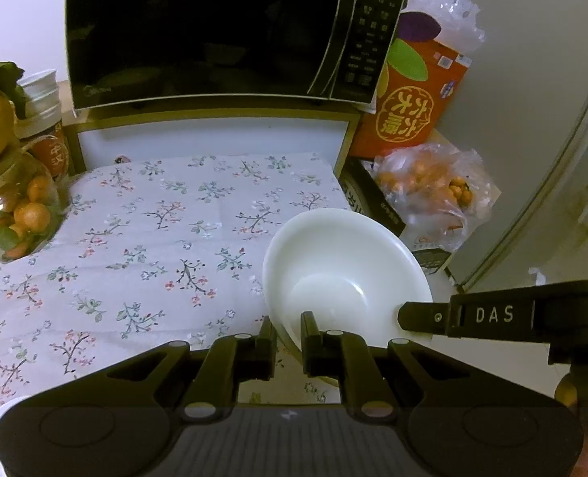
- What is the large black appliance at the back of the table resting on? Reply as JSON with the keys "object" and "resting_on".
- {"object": "black appliance", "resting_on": "wooden stand"}
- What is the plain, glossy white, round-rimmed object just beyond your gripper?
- A white bowl
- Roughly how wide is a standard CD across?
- About 12 centimetres
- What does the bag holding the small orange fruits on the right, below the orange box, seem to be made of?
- It seems to be made of clear plastic.
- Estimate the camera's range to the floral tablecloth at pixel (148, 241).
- Approximately 0.32 metres.
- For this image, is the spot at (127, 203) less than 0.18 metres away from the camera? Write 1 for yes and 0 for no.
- 0
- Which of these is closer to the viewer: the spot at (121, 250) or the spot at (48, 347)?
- The spot at (48, 347) sits closer.
